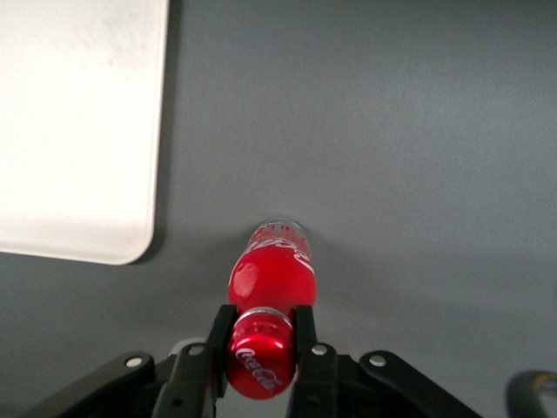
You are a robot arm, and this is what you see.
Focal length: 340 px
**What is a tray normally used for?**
It is used for holding or carrying things.

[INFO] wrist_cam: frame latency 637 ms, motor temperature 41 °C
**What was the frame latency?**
637 ms

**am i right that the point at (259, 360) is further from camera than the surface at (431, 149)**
No.

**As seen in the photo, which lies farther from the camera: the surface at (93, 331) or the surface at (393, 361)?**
The surface at (93, 331).

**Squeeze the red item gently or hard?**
Gently

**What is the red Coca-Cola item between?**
The black gripper fingers

